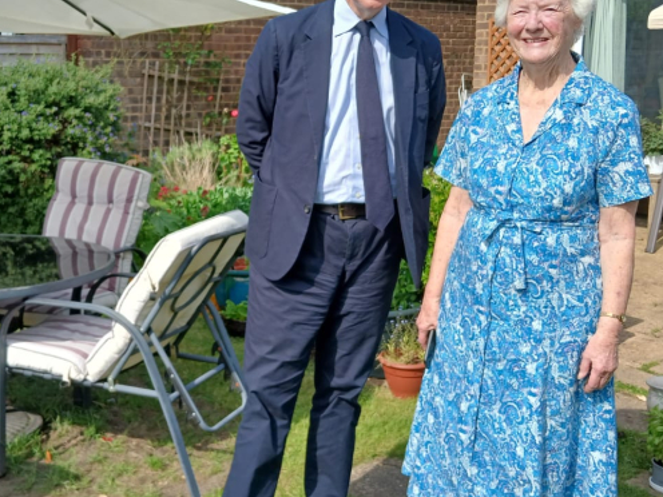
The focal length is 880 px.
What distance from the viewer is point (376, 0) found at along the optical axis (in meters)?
2.45

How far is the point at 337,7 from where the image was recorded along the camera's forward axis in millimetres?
2550

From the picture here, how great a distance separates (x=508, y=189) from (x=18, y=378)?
3144 millimetres

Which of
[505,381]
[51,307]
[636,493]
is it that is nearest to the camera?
[505,381]

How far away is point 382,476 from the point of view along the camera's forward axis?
351 cm

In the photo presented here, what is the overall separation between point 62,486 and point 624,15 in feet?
25.9

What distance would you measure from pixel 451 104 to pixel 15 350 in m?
10.5

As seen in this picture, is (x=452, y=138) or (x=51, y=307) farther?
(x=51, y=307)

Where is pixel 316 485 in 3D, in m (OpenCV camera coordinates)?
(-0.05, 0.76, 2.86)

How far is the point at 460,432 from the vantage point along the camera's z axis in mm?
2517

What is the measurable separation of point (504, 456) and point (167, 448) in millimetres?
1792

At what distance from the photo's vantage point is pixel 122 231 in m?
4.91

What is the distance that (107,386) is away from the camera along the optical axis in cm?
336

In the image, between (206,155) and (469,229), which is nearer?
(469,229)

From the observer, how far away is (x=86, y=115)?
6.73 metres

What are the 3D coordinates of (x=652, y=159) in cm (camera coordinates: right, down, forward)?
(329, -92, 931)

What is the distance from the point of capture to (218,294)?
538cm

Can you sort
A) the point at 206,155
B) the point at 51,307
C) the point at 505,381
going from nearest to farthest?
the point at 505,381 < the point at 51,307 < the point at 206,155

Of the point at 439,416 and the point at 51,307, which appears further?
the point at 51,307

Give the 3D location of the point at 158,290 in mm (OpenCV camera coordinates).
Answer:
(-653, 159, 3286)

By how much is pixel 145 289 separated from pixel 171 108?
694 cm

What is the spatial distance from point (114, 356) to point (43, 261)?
0.78m

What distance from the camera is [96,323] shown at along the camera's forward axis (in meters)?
3.89
